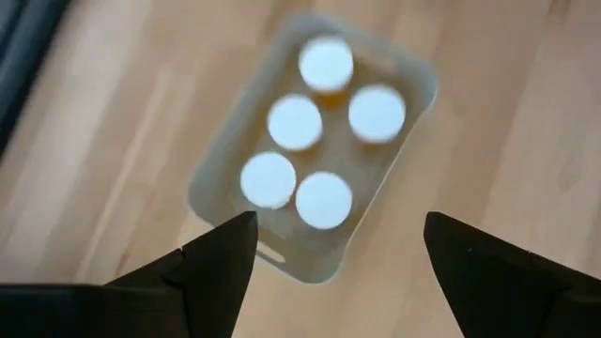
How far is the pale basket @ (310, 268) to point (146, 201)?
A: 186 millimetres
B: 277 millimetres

A

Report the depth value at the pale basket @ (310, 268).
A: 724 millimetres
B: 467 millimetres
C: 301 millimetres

C

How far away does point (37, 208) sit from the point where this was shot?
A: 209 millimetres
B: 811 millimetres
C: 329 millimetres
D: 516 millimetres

C

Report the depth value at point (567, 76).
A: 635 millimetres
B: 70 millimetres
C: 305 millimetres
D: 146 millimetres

C

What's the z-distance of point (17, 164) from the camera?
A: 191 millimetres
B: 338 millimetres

B

